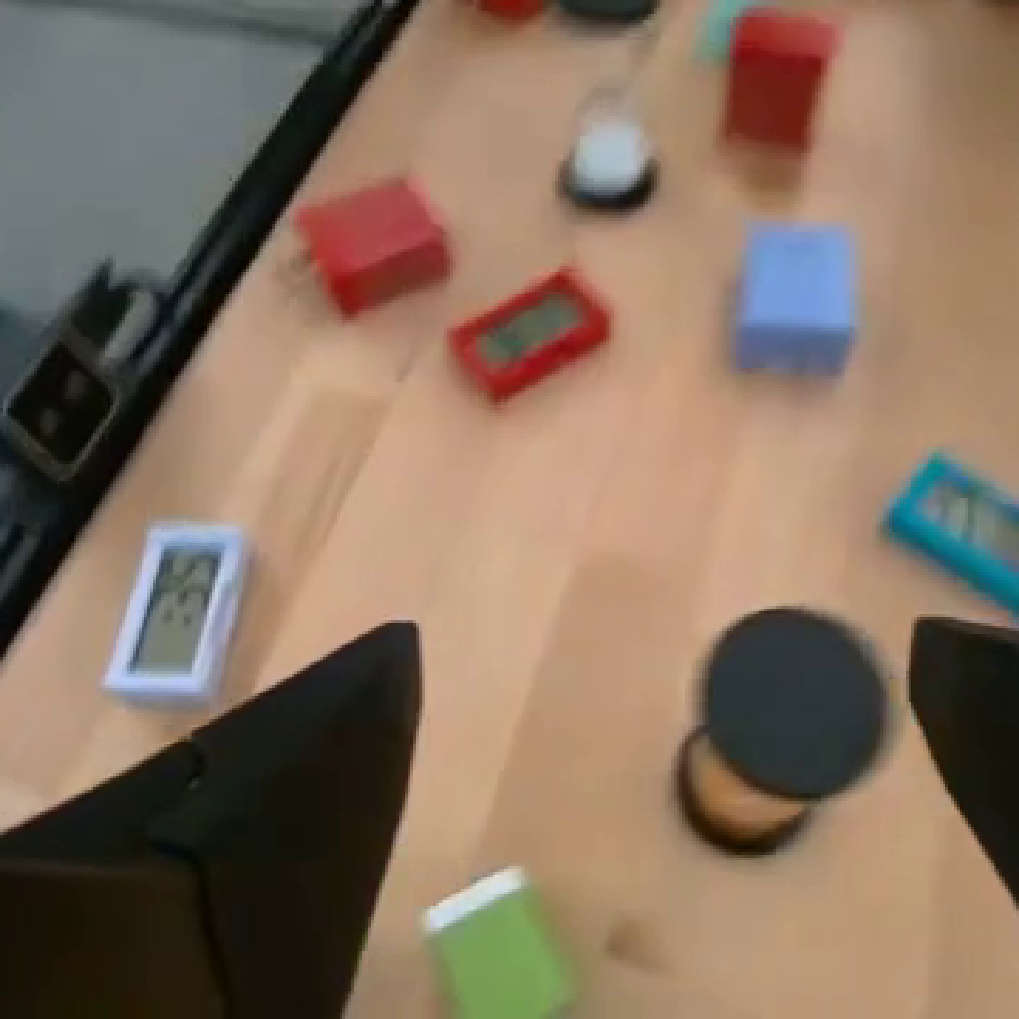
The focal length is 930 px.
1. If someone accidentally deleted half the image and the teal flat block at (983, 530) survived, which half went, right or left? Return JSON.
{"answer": "left"}
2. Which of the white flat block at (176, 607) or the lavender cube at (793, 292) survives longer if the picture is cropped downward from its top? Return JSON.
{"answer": "the white flat block"}
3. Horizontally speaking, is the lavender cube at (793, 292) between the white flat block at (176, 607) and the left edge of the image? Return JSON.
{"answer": "no"}
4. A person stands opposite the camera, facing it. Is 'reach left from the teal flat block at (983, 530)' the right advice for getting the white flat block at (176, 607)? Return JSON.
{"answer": "no"}
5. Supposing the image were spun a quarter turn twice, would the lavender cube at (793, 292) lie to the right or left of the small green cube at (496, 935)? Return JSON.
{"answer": "left"}
